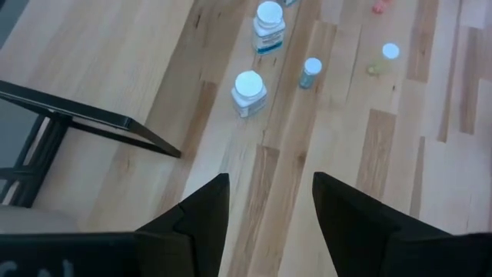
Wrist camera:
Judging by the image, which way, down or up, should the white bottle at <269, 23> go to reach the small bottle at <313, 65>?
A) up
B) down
B
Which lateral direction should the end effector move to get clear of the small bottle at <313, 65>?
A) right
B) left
B
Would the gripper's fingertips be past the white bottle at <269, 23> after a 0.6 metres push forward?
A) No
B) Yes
B
